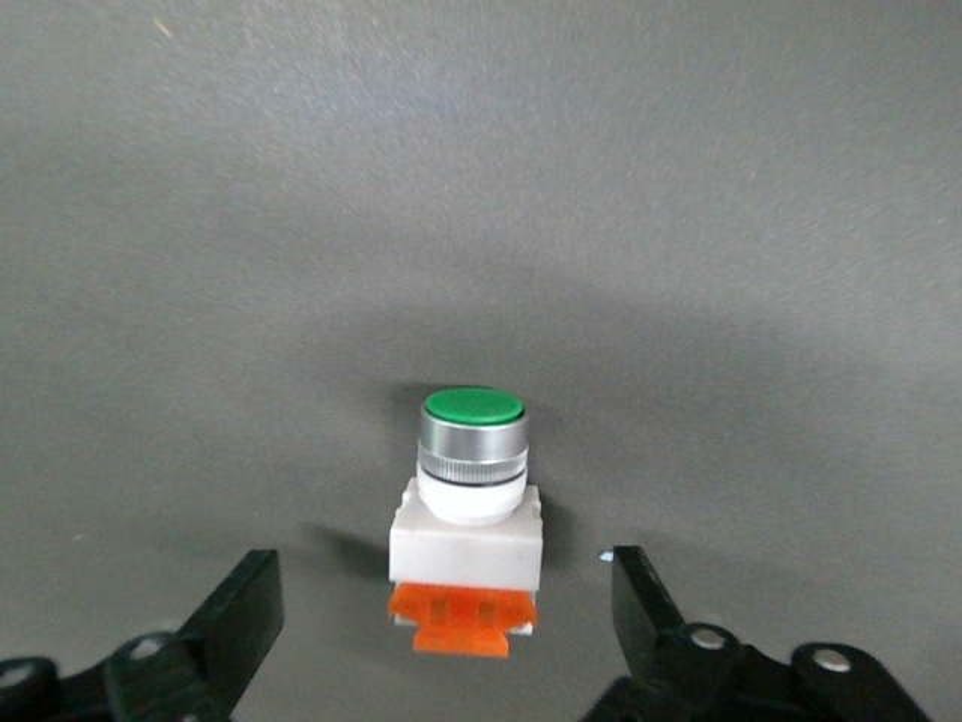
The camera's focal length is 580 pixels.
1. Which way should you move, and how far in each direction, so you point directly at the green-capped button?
7 mm to the right, 55 mm up.
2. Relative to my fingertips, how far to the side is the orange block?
5 mm to the right.
